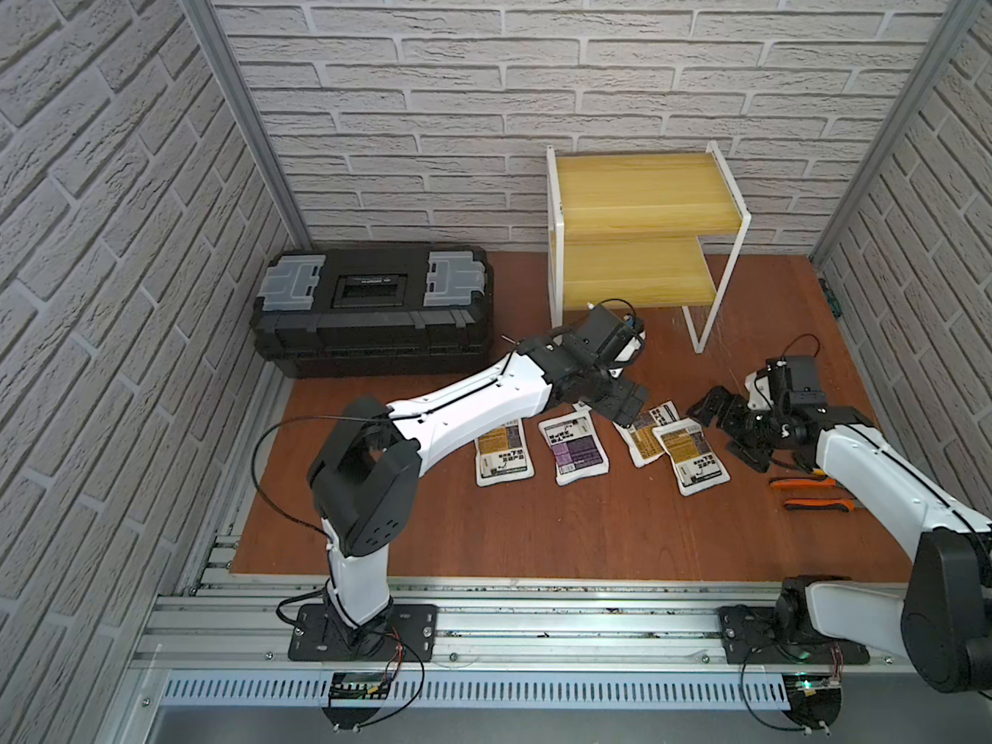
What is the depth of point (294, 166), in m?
1.081
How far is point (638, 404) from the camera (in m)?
0.759
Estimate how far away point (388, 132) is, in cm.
102.4
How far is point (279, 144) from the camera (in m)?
1.040
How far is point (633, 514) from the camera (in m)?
0.873
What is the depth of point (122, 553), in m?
0.715
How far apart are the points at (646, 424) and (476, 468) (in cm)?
31.1
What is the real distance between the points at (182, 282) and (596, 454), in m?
0.721
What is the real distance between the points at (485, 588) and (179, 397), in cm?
55.8
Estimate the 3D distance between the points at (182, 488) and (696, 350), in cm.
92.7
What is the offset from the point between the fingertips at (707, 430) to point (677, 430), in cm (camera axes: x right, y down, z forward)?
-3.8, 1.1, 4.8
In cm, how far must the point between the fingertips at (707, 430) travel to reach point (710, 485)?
9.4
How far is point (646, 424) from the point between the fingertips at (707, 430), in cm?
11.2
